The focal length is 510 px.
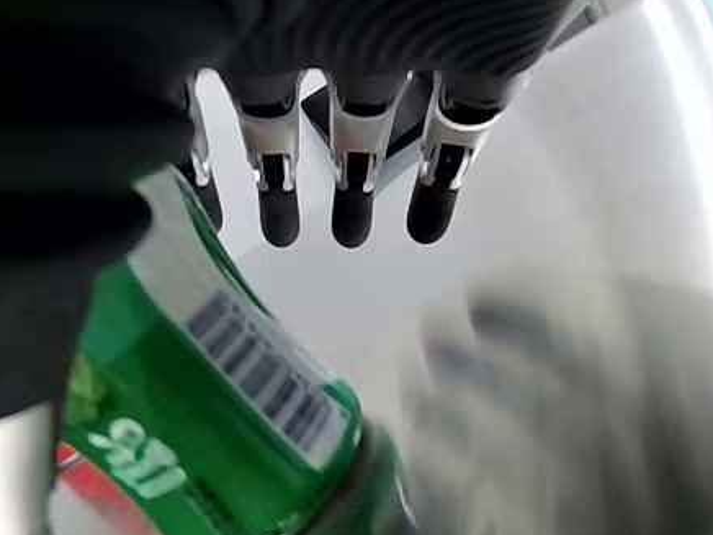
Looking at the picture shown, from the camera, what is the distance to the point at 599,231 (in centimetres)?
25.7

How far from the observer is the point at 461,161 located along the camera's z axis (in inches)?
5.96

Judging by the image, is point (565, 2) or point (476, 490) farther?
point (476, 490)

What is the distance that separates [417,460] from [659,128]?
0.217m

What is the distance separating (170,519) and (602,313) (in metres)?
0.178

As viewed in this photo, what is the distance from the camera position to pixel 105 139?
0.169 feet

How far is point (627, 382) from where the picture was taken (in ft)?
0.593

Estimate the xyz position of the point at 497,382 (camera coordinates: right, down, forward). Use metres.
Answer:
(0.058, 0.047, 0.213)

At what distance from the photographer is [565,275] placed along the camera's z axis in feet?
0.806

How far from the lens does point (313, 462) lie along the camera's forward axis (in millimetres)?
117

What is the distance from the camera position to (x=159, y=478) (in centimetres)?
10.6

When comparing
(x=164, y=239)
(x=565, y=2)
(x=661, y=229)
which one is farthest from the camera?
(x=661, y=229)

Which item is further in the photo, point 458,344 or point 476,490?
point 458,344

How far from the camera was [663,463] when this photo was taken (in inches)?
5.88

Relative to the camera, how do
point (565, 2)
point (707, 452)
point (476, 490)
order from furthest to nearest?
point (476, 490)
point (707, 452)
point (565, 2)

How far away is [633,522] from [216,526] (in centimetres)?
11.1

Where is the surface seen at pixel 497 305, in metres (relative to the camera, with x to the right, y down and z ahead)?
(0.068, 0.019, 0.256)

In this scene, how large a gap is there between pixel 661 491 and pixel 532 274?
0.425 feet

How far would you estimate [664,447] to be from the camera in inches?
6.06

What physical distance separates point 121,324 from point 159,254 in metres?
0.016

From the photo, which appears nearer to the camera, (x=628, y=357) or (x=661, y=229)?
(x=628, y=357)

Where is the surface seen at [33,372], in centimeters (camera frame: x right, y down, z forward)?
(-3.8, 1.2, 5.7)

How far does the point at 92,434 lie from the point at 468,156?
0.118 meters
